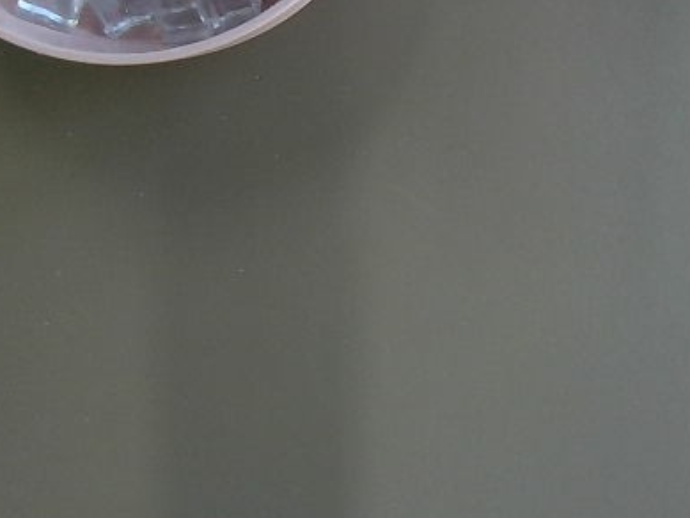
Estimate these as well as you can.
Operator: Find the distance between the point at (470, 332) and the camera. A rough figure will do. Say it as you would aloud.
Robot: Thirty-eight centimetres.
Operator: depth from camera for the point at (158, 419)
A rough figure will do. Say it as you would aloud.
Robot: Forty centimetres.
Operator: What's the distance from my viewpoint to the point at (469, 11)? A rough figure will do. Say it as you would aloud.
Robot: Thirty-six centimetres.
